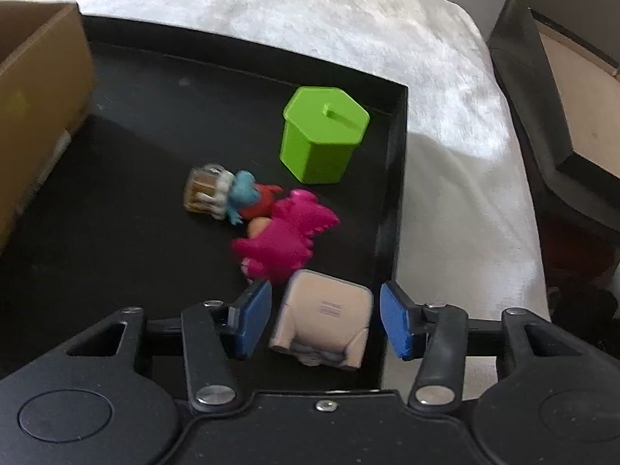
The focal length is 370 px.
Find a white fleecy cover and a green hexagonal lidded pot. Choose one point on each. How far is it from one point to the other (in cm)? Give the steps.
White fleecy cover: pixel (316, 3), depth ≈ 47.9 cm
Green hexagonal lidded pot: pixel (324, 136), depth ≈ 23.1 cm
Gap in the image plane ≈ 23.6 cm
Depth gap = 47.9 − 23.1 = 24.8 cm
Distance = √(gap in the image plane² + depth gap²) = √(23.6² + 24.8²) = 34.2 cm
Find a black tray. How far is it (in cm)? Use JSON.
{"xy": [141, 108], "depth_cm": 27.3}
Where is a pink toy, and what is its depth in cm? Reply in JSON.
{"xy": [283, 236], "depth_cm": 20.3}
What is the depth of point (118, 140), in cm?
25.1
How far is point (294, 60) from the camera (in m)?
0.307
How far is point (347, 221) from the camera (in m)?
0.252
